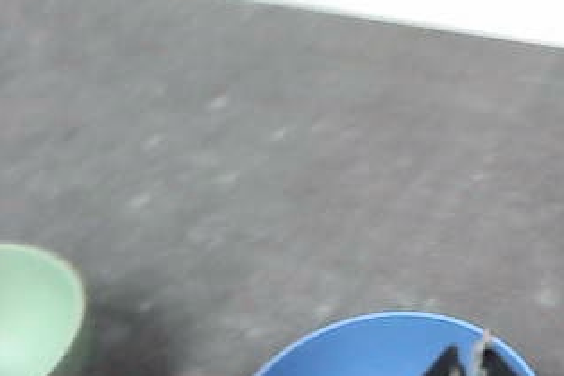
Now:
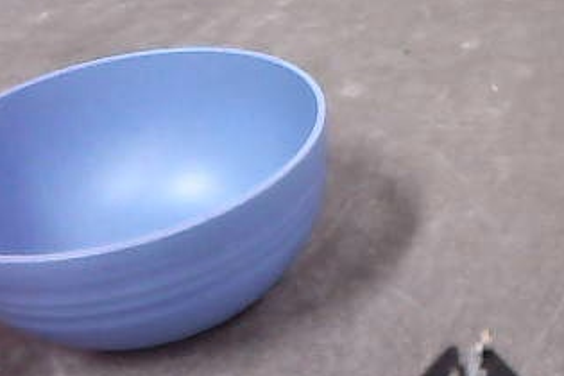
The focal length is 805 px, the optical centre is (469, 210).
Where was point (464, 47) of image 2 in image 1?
out of view
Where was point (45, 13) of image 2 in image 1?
[282, 132]
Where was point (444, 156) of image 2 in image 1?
out of view
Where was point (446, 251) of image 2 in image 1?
out of view
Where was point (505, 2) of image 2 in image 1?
out of view
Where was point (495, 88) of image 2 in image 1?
out of view
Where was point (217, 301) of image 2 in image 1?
out of view
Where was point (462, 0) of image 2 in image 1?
out of view
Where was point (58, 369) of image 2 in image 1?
out of view
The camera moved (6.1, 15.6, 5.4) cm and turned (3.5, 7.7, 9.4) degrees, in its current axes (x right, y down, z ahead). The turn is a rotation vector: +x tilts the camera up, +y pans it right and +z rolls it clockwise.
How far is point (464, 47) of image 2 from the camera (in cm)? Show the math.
Same point in image 1: out of view, so can't triangulate
Estimated depth ≈ 51.0 cm
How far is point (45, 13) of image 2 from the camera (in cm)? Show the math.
Same point in image 1: (282, 132)
Lens distortion: small
Without the rotation = (282, 132) rotated by (-3.5, -7.7, -9.4) degrees = (158, 221)
Disparity in y = 221 - 13 = 208 px
Pixels from centre = 221 - 210 = 11 px
Depth = (focal length * move down - pixels from centre * move ahead) / disparity = (805 * 15.6 - 11 * 5.4) / 208 = (12558 - 59.4) / 208 = 12498.6 / 208 = 60.1 cm
